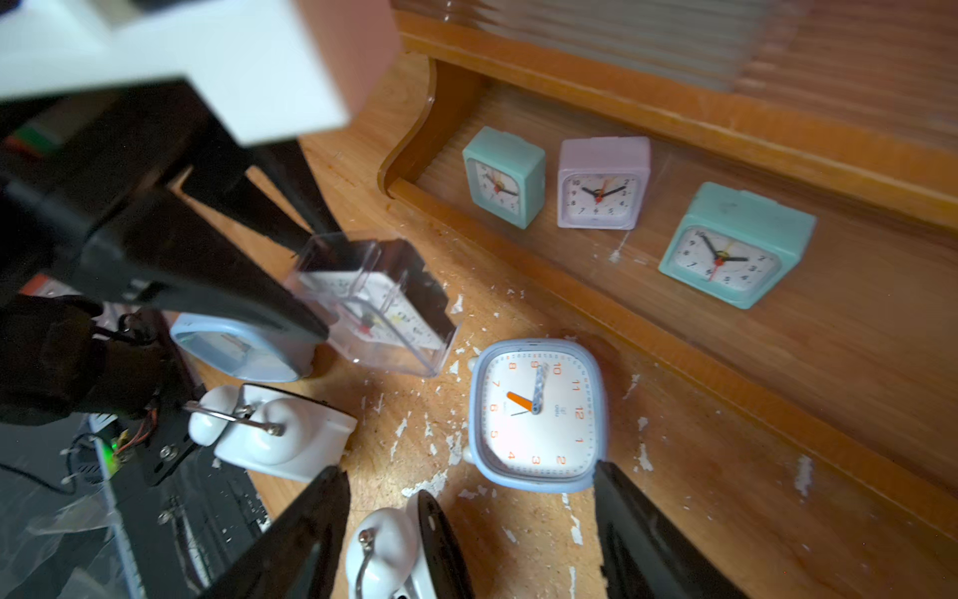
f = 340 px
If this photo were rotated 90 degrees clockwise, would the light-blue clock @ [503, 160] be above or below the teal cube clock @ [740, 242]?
Above.

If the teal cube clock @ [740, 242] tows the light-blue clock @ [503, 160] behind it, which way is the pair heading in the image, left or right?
Right.

